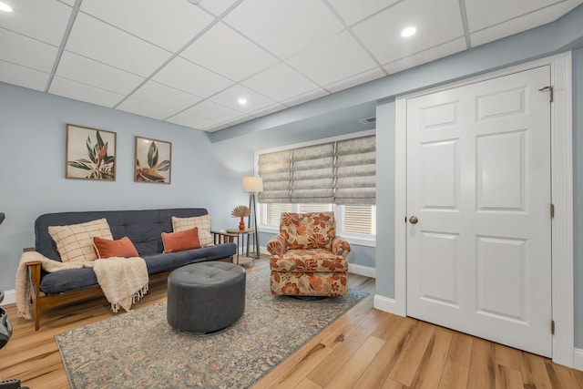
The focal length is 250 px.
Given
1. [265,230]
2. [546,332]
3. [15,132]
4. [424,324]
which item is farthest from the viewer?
[265,230]

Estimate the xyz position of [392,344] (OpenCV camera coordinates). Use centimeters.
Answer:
(80, 119, 199)

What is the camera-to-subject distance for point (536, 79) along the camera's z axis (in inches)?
74.7

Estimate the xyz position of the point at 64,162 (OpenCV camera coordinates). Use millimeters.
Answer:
(-2773, -389, 3070)

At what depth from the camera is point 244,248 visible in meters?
5.01

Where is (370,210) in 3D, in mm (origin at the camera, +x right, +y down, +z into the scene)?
(1204, 251, 3846)

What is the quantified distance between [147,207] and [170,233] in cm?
71

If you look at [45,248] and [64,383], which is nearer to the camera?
[64,383]

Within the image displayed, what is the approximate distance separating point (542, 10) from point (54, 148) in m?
4.71

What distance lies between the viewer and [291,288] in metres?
2.75

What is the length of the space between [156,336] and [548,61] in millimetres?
3679

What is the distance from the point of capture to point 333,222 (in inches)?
132

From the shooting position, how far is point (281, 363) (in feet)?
5.73

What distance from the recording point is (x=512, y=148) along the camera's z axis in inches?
77.8

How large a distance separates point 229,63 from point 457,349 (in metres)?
3.03

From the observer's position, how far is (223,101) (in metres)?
3.12

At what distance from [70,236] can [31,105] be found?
157 centimetres

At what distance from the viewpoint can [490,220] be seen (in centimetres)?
207

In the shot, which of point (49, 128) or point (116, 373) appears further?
point (49, 128)

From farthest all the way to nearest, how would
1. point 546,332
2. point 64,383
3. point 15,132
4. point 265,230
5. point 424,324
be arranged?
point 265,230, point 15,132, point 424,324, point 546,332, point 64,383

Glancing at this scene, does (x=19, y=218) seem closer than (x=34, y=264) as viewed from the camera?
No

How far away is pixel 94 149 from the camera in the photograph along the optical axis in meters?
3.27

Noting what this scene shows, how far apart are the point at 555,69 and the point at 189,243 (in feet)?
13.0
